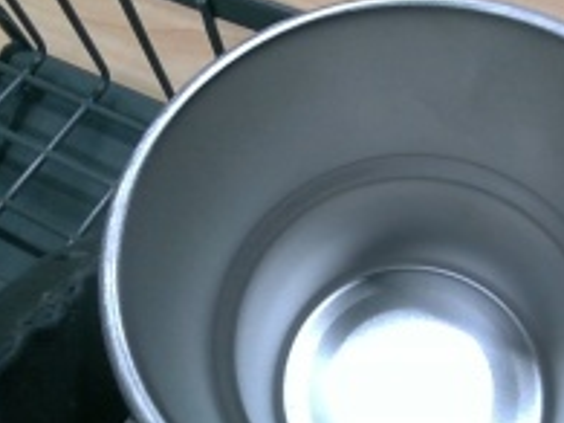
In this photo, of the spot at pixel (39, 7) and the spot at pixel (85, 146), the more distant one is the spot at pixel (39, 7).
Of the spot at pixel (120, 24) and the spot at pixel (7, 250), nearest the camera position is the spot at pixel (7, 250).
The straight-line distance between the spot at pixel (120, 24) and the spot at pixel (120, 62) is 23 mm.
The spot at pixel (36, 85) is at a depth of 216 mm.
The spot at pixel (36, 85) and the spot at pixel (85, 146) are 25 mm apart.
By my estimate, the spot at pixel (120, 62) is 279 mm from the camera.
